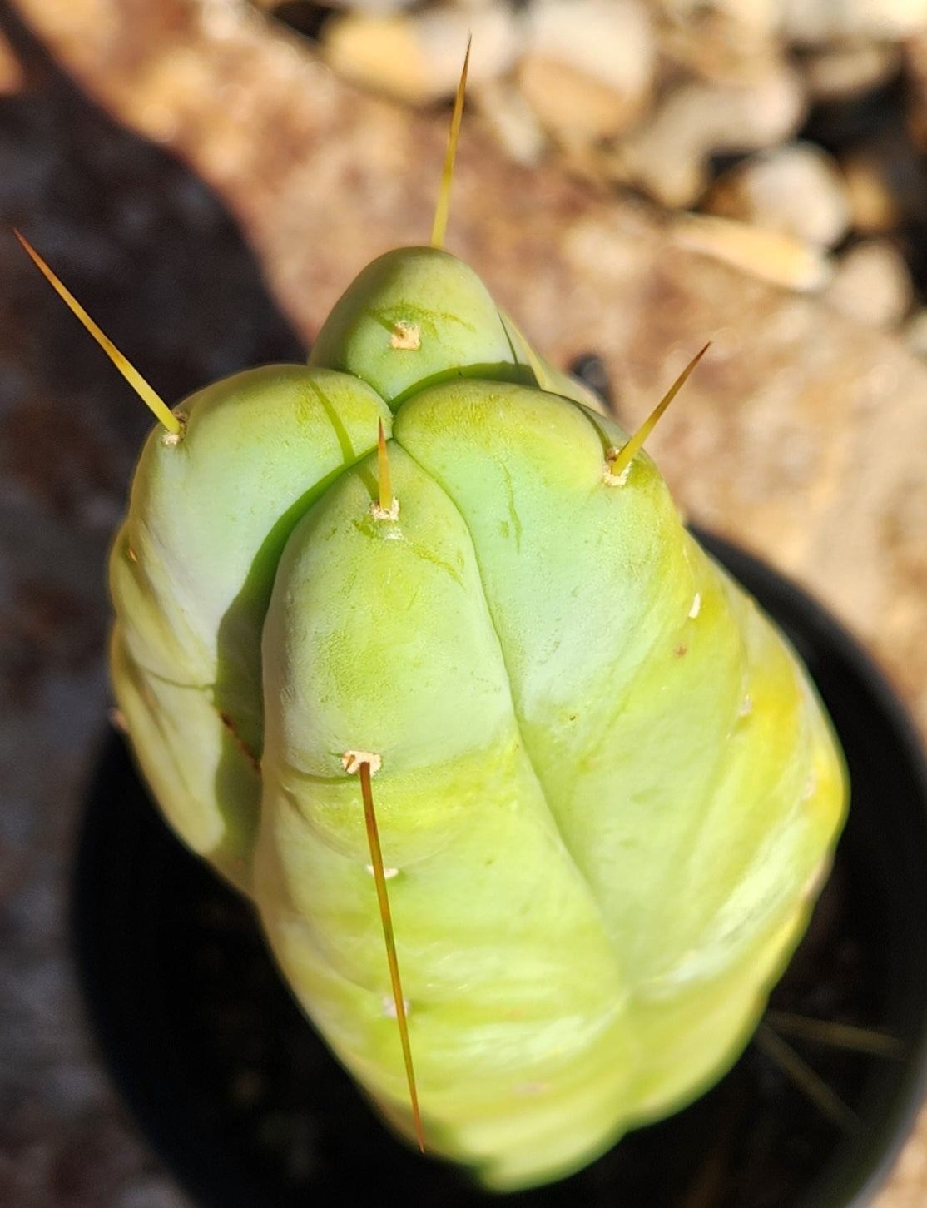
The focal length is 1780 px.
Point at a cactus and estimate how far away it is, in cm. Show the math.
Pixel: (471, 726)
Endpoints: (43, 270), (659, 1111)
Apparent size = √((659 − 43)² + (1111 − 270)²) = 1042 px
Actual size ≈ 10.5 cm
Distance from the camera = focal length × actual size / apparent size = 1780 × 10.5 / 1042 = 17.9 cm
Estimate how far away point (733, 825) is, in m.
0.199
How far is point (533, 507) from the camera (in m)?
0.166
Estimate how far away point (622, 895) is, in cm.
19.6
